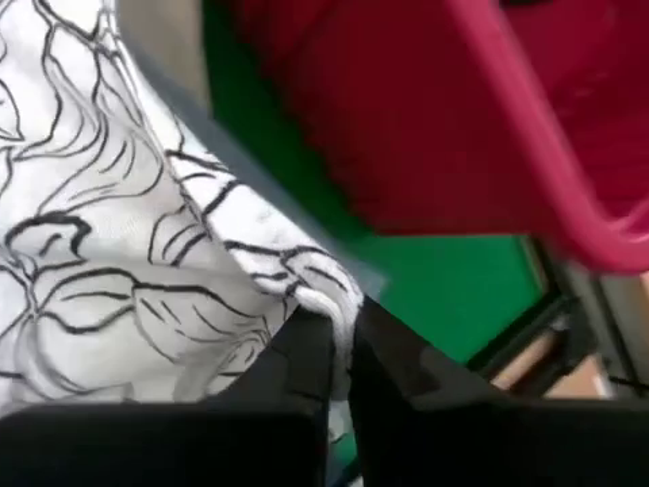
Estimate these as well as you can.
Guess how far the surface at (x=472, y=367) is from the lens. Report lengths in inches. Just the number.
16.8
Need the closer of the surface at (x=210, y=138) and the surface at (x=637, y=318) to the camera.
surface at (x=210, y=138)
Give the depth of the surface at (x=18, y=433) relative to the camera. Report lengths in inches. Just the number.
1.3
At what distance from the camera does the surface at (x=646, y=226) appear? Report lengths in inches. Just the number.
8.2
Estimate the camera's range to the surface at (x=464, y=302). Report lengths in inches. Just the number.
17.1
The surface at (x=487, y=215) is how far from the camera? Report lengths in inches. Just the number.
9.6
